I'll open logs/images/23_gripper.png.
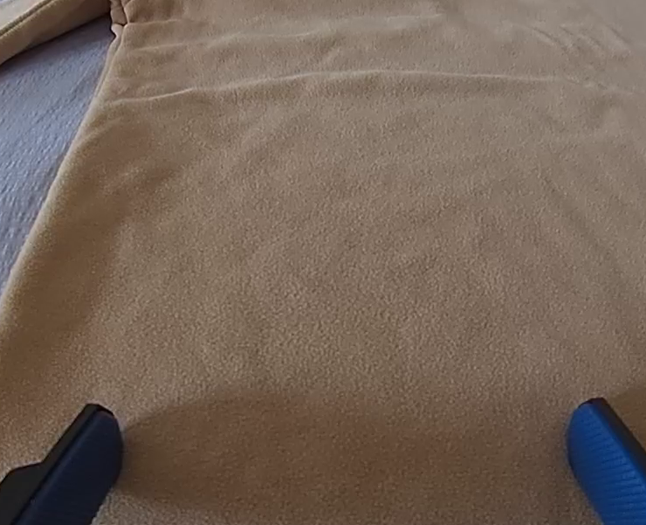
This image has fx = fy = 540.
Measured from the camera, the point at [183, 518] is 10.0 cm away.
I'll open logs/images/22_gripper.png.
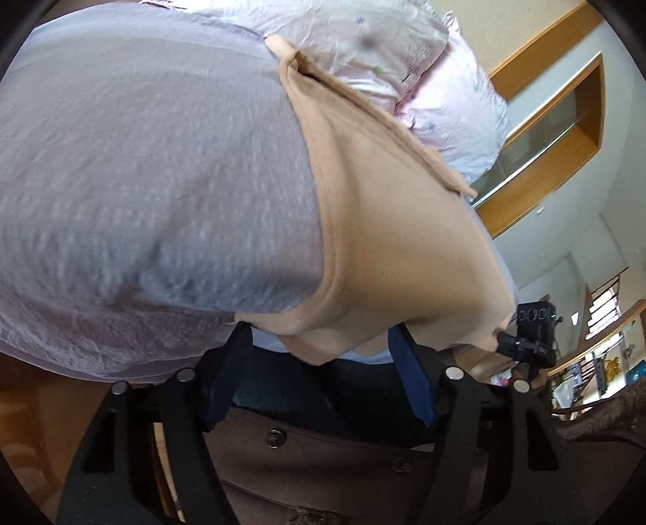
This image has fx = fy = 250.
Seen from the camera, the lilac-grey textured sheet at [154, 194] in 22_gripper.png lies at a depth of 4.6 cm.
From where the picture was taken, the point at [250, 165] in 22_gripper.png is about 6.9 cm away.
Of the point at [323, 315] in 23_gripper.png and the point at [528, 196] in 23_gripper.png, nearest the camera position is the point at [323, 315] in 23_gripper.png.
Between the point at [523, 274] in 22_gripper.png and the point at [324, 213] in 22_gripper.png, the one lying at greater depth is the point at [523, 274] in 22_gripper.png.
